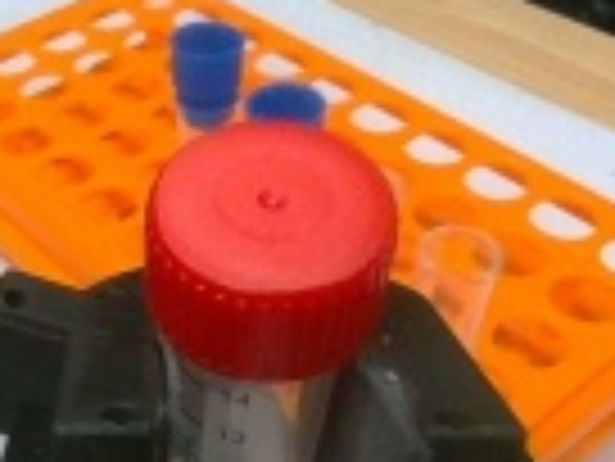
The cap at pixel (269, 246) or the orange rack at pixel (594, 305): which one is farther away from the camera?
Answer: the orange rack
Pixel (486, 178) or pixel (422, 61): which one is farther away from the camera?
Answer: pixel (422, 61)
Pixel (368, 233) or pixel (6, 255): which one is farther away from the camera?
Answer: pixel (6, 255)
Pixel (260, 201) or pixel (137, 224): which one is farther away from the camera?
Answer: pixel (137, 224)
